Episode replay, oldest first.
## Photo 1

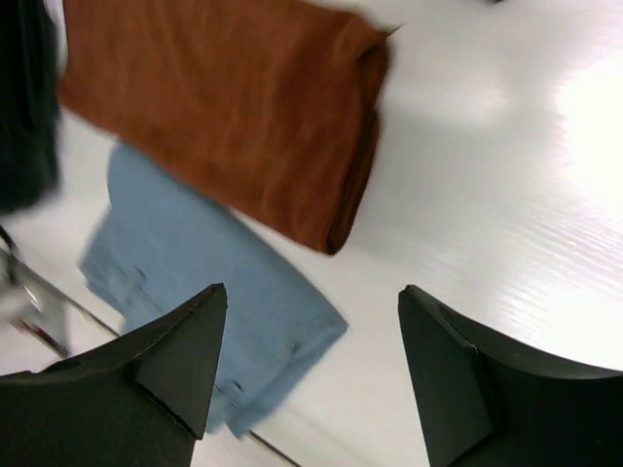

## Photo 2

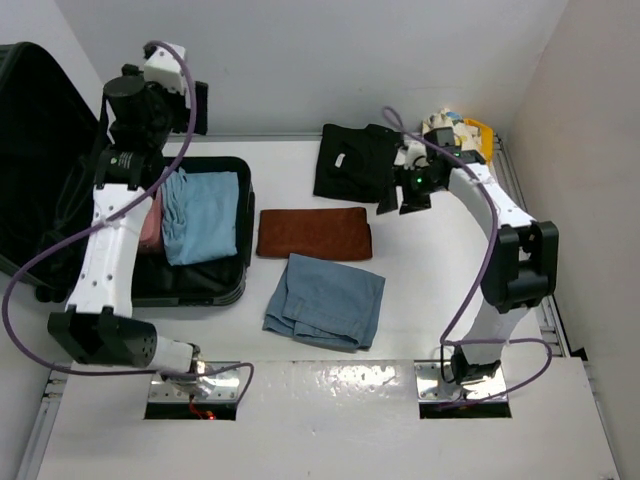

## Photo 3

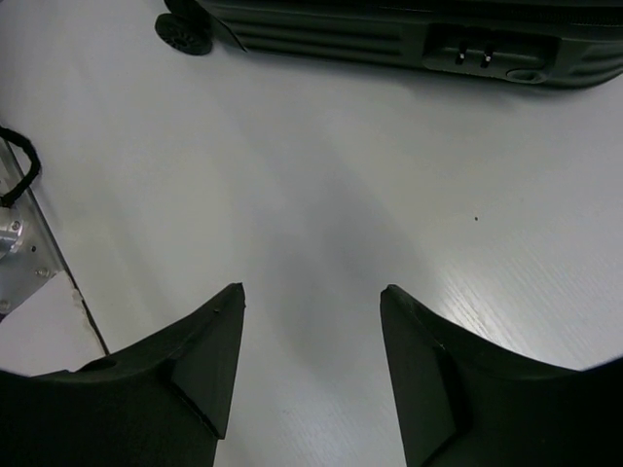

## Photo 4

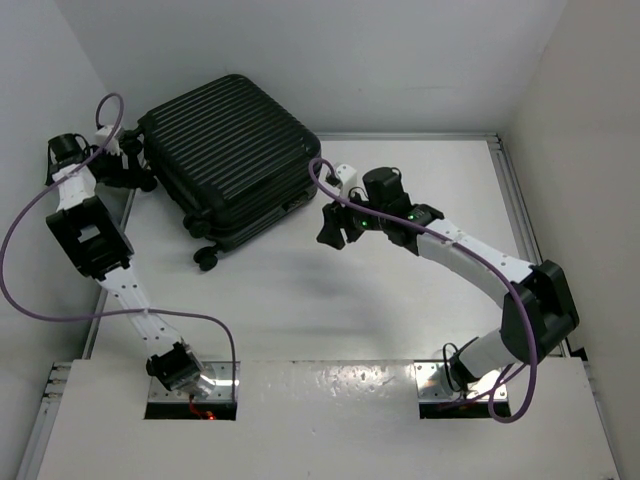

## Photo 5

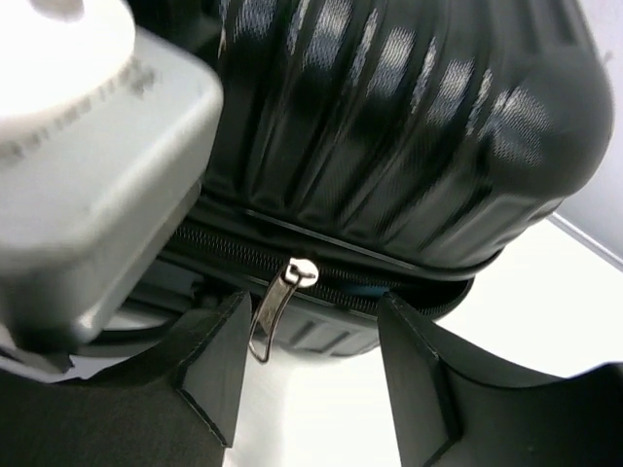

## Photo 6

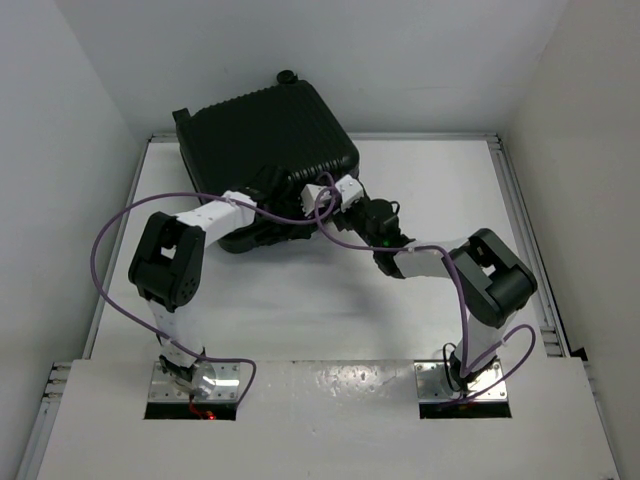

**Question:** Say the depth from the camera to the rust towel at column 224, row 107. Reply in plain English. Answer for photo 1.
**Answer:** In camera coordinates, the rust towel at column 224, row 107 has a depth of 28.7 cm.

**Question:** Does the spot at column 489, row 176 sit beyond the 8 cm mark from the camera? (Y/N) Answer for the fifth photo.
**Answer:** Y

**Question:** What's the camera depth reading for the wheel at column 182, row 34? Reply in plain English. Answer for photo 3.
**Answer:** From where the picture was taken, the wheel at column 182, row 34 is about 36.0 cm away.

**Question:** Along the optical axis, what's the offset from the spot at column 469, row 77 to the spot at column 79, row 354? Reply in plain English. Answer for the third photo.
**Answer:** The range offset of the spot at column 79, row 354 beyond the spot at column 469, row 77 is 5.6 cm.

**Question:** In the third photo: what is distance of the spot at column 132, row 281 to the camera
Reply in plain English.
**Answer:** The depth of the spot at column 132, row 281 is 38.0 cm.

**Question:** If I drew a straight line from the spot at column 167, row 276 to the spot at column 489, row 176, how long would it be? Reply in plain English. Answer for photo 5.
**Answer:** A straight line from the spot at column 167, row 276 to the spot at column 489, row 176 would be 17.4 cm long.

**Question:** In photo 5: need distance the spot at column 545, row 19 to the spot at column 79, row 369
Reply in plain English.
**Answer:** Measured in 3D, the distance from the spot at column 545, row 19 to the spot at column 79, row 369 is 28.4 cm.

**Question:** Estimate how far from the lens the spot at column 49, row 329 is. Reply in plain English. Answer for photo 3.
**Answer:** From where the picture was taken, the spot at column 49, row 329 is about 39.2 cm away.

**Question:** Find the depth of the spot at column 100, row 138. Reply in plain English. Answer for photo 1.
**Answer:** The distance from the camera to the spot at column 100, row 138 is 38.0 cm.

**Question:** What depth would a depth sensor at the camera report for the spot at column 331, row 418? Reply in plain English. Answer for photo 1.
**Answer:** In camera coordinates, the spot at column 331, row 418 has a depth of 36.6 cm.

